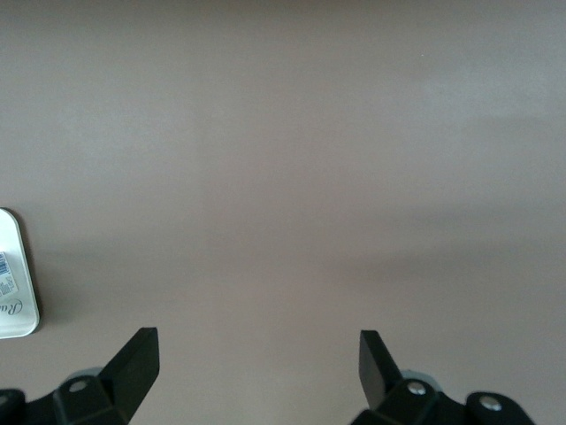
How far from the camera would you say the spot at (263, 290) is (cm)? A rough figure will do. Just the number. 57
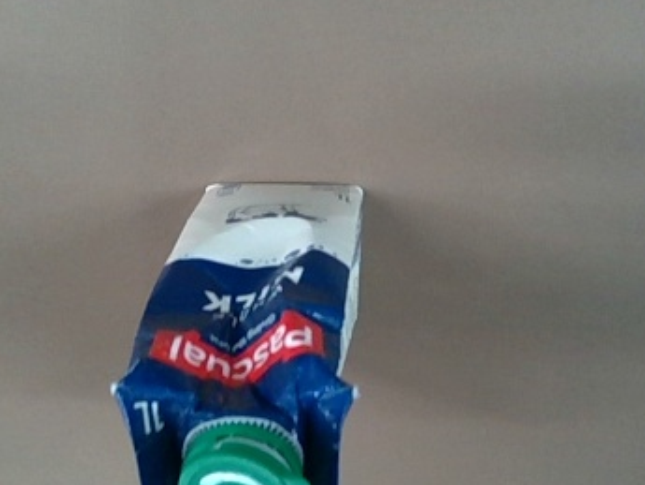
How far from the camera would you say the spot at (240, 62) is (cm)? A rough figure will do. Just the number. 33
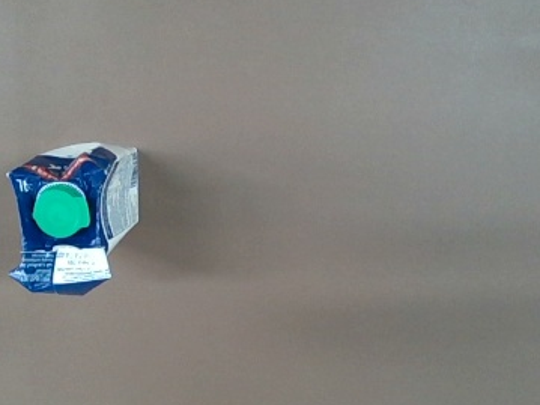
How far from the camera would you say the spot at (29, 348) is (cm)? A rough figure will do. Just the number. 54
